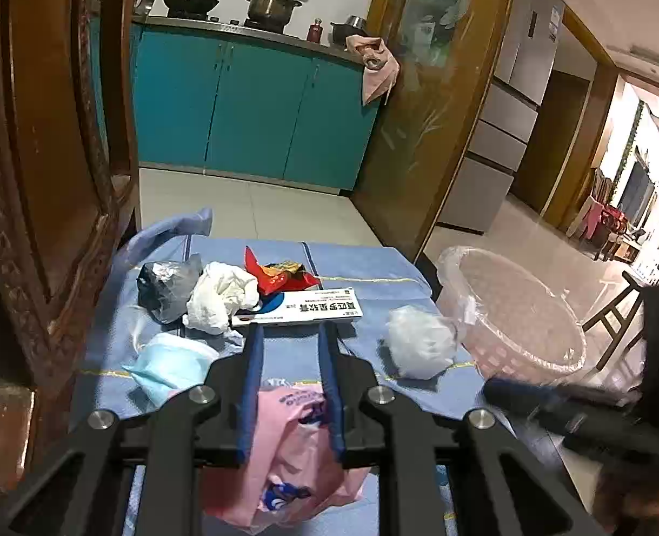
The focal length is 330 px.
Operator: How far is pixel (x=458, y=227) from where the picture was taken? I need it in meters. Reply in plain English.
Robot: Pixel (x=458, y=227) sits 2.10 m from the camera.
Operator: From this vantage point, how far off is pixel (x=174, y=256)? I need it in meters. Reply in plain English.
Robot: The camera sees pixel (x=174, y=256) at a depth of 0.37 m.
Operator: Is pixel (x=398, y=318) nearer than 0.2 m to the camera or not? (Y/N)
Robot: N.
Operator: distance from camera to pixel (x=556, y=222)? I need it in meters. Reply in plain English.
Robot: In camera coordinates, pixel (x=556, y=222) has a depth of 3.58 m.
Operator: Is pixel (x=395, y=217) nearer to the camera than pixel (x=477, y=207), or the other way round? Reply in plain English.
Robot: Looking at pixel (x=477, y=207) and pixel (x=395, y=217), the camera sits closer to pixel (x=395, y=217).
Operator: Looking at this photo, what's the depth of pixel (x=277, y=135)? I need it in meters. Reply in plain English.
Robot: Seen from the camera, pixel (x=277, y=135) lies at a depth of 1.57 m.
